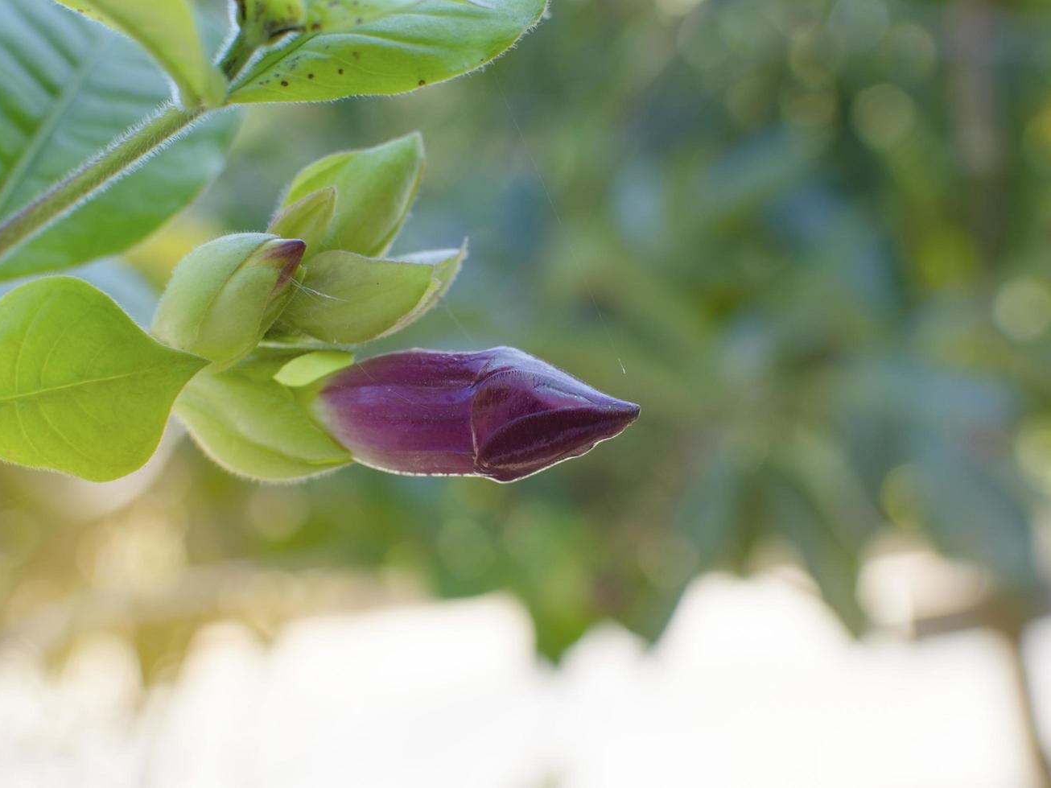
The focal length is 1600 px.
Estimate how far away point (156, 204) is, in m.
0.203
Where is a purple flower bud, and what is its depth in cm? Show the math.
Location: (466, 413)
Opposite edges: (316, 409), (633, 418)
Span in the image = sqrt((633 - 316)^2 + (418 - 409)^2) = 317 px
Actual span ≈ 3.0 cm
Depth = focal length * actual span / span in the image = 1600 * 3.0 / 317 = 15.1 cm
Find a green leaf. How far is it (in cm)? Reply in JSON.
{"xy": [62, 384], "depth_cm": 14.6}
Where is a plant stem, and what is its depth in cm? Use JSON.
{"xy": [63, 198], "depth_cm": 14.8}
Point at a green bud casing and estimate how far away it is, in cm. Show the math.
Location: (260, 419)
Opposite edges: (184, 391), (352, 460)
Span in the image = sqrt((352 - 184)^2 + (460 - 391)^2) = 182 px
Actual span ≈ 1.9 cm
Depth = focal length * actual span / span in the image = 1600 * 1.9 / 182 = 16.7 cm
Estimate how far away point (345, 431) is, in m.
0.161
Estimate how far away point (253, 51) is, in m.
0.139
